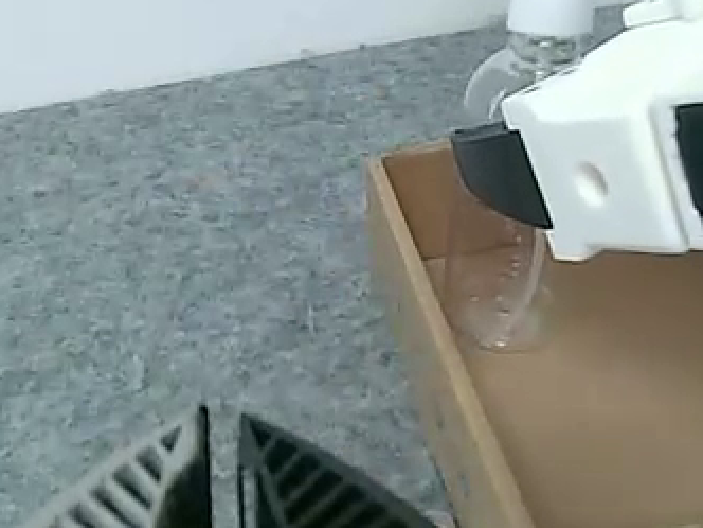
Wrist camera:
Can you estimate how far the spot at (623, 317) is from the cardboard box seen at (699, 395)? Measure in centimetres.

4.6cm

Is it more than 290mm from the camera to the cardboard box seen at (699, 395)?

Yes

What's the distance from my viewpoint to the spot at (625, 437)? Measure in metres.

0.360m

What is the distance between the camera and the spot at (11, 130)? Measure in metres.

0.537m

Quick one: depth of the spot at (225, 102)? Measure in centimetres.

54.8cm

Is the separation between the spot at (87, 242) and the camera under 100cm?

Yes

